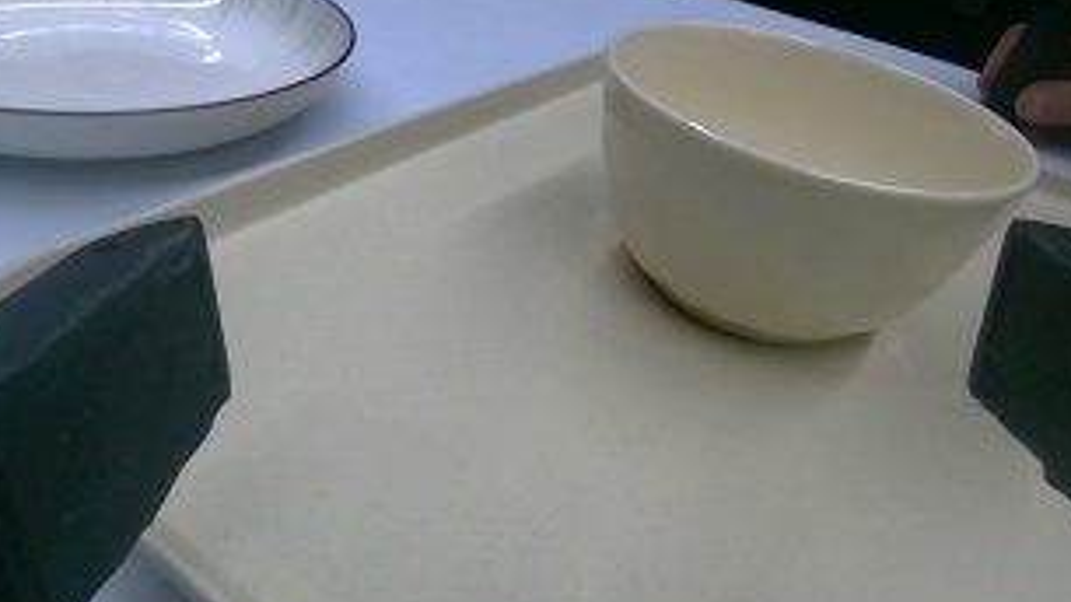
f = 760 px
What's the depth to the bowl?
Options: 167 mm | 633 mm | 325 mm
167 mm
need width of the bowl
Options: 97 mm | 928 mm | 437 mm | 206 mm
97 mm
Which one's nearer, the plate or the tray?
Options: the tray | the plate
the tray
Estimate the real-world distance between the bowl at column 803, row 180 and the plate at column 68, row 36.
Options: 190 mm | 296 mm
296 mm
